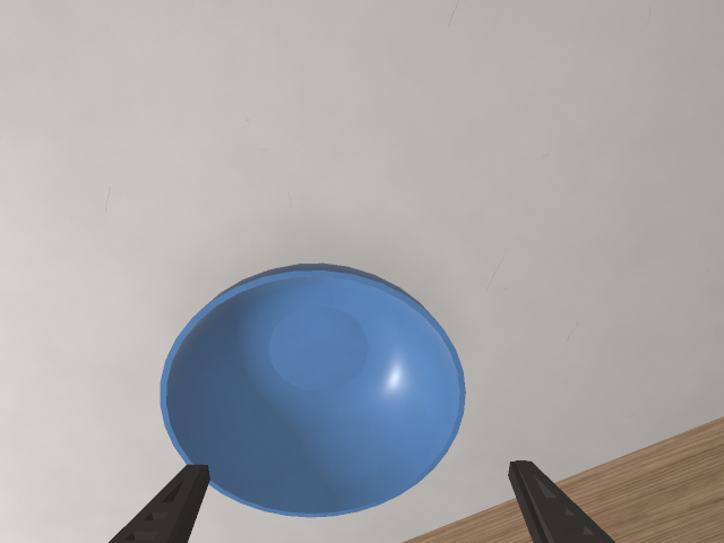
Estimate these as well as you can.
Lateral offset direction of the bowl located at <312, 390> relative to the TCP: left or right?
left
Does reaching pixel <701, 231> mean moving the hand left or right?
right
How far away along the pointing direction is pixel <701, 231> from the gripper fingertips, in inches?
5.7 inches
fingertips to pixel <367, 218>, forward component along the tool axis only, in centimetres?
13.6 centimetres
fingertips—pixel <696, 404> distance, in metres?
0.287 metres
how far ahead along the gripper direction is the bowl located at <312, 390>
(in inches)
5.2 inches
